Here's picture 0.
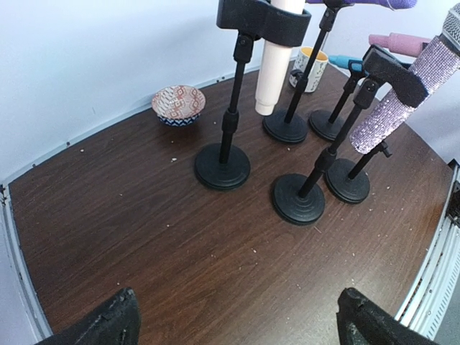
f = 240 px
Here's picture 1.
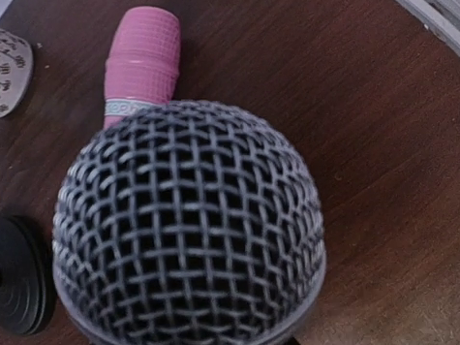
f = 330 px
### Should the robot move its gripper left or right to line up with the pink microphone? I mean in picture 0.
right

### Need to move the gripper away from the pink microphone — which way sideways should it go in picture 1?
right

